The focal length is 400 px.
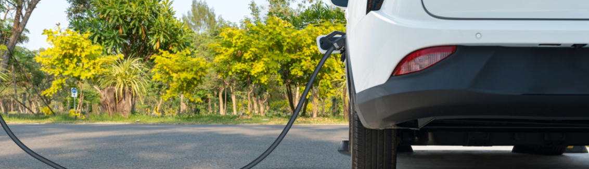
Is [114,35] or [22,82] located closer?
[114,35]

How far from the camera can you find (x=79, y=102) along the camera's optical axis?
13658 millimetres

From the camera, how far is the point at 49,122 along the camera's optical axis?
39.1ft

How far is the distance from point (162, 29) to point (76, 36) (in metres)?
3.46

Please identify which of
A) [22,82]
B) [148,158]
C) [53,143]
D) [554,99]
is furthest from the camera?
[22,82]

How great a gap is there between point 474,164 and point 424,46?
2.35 m

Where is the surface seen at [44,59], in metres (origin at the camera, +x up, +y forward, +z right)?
(0.82, 13.22, -8.19)

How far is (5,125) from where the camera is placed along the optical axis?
3026 millimetres

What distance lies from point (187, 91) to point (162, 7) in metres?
4.70

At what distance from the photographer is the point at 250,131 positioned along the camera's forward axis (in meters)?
7.67

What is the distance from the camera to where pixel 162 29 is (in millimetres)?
15994

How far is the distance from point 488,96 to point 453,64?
15cm

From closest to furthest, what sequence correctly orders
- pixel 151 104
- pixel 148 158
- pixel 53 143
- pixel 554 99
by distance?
pixel 554 99
pixel 148 158
pixel 53 143
pixel 151 104

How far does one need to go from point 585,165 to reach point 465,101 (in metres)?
2.74

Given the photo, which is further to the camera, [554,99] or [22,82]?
[22,82]

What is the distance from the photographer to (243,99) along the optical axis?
38.4m

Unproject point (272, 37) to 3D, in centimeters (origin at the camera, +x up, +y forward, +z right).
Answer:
(146, 1260, -69)

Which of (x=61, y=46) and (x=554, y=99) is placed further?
(x=61, y=46)

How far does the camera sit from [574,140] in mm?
2241

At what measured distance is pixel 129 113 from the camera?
13794 millimetres

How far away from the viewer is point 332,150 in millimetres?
4646

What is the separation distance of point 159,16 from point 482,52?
54.0 feet

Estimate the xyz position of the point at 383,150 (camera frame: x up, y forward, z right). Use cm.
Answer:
(-34, 209, 46)
